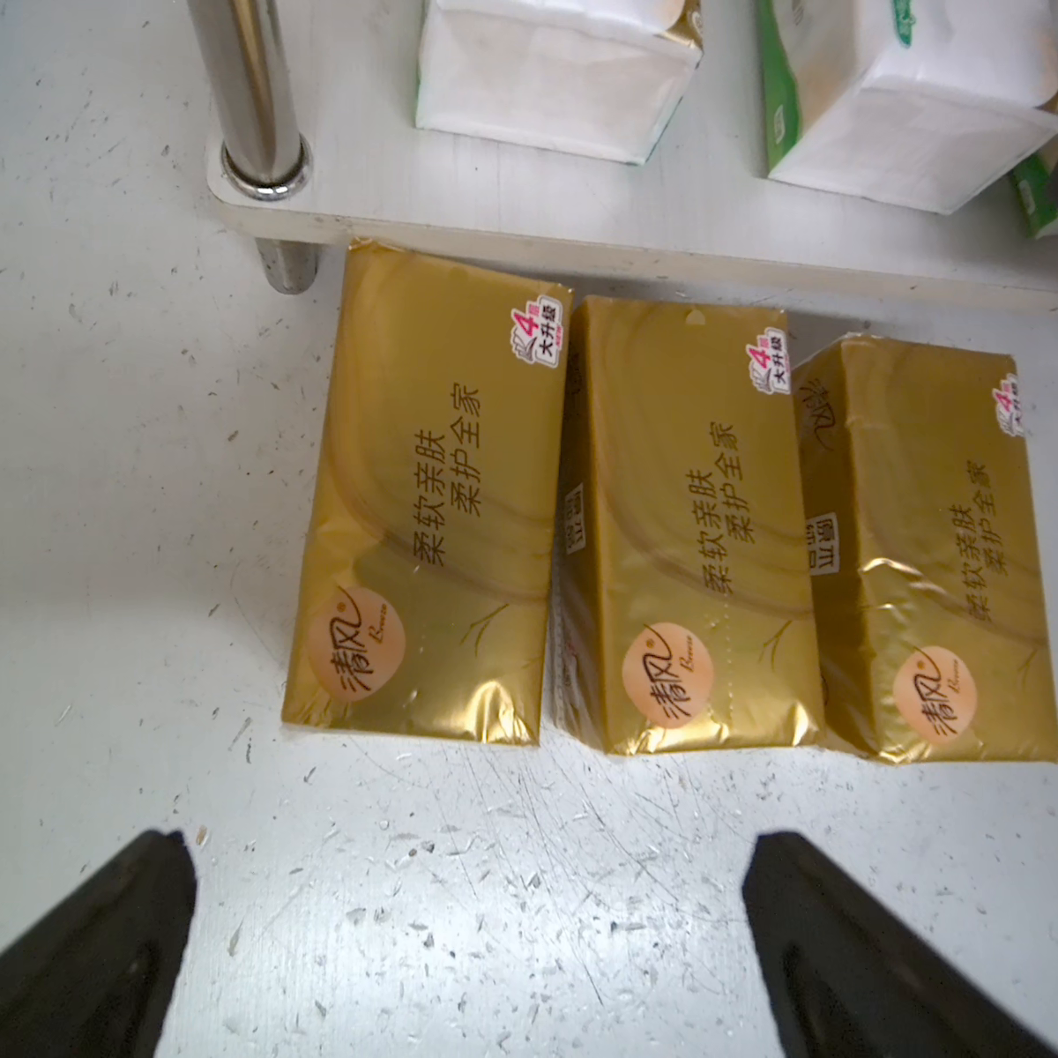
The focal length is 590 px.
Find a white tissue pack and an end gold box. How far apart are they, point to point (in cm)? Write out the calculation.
White tissue pack: pixel (559, 75), depth ~ 19.7 cm
End gold box: pixel (912, 443), depth ~ 22.8 cm
Difference across the image ~ 17.9 cm
Depth difference = 22.8 - 19.7 = 3.1 cm
Straight-line distance = sqrt(difference across the image**2 + depth difference**2) = sqrt(17.9**2 + 3.1**2) = 18.2 cm
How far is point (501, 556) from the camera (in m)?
0.19
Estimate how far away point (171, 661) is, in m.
0.24
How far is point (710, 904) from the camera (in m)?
0.26
